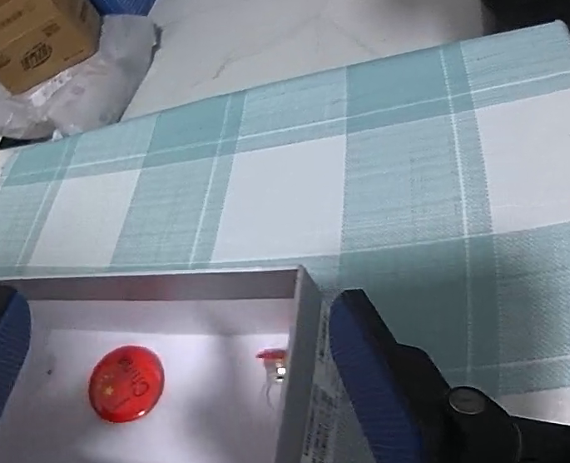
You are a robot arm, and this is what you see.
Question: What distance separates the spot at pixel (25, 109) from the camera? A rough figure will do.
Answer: 102 centimetres.

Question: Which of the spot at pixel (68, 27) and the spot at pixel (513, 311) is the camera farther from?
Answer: The spot at pixel (68, 27).

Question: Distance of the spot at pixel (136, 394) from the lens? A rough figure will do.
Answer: 23 centimetres.

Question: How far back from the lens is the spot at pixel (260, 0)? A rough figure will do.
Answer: 115 centimetres.

